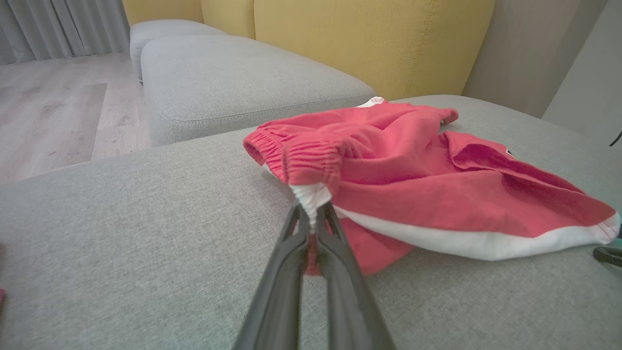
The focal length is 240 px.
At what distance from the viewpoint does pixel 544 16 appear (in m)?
0.575

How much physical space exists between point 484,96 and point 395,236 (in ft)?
2.815

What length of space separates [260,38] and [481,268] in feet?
4.883

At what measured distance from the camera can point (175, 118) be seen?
0.439 metres

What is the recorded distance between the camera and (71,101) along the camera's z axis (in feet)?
4.366

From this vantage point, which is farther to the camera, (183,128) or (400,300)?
(183,128)

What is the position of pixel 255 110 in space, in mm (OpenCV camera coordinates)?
(-115, -155, 484)

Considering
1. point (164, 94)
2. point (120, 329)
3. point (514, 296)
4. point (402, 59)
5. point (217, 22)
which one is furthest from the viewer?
point (217, 22)

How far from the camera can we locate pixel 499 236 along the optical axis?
15.5 centimetres

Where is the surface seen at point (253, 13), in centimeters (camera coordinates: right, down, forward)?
(-32.7, -97.2, 131.4)

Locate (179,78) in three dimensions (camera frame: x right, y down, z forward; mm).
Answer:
(-313, -255, 553)

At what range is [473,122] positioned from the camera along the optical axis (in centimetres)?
36.6

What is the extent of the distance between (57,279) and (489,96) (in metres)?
0.993

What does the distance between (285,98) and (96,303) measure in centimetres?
47.5

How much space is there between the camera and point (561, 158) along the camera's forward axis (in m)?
0.290

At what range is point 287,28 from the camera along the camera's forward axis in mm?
1044

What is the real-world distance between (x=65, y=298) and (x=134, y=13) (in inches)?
106.71

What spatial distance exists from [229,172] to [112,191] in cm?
9.6

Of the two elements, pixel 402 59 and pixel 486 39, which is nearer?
pixel 402 59

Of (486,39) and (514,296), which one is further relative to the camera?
(486,39)

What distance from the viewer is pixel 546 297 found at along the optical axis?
140mm

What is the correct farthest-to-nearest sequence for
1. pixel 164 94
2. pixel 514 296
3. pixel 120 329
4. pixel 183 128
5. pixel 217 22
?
1. pixel 217 22
2. pixel 164 94
3. pixel 183 128
4. pixel 514 296
5. pixel 120 329

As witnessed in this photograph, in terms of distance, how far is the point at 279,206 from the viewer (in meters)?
0.182
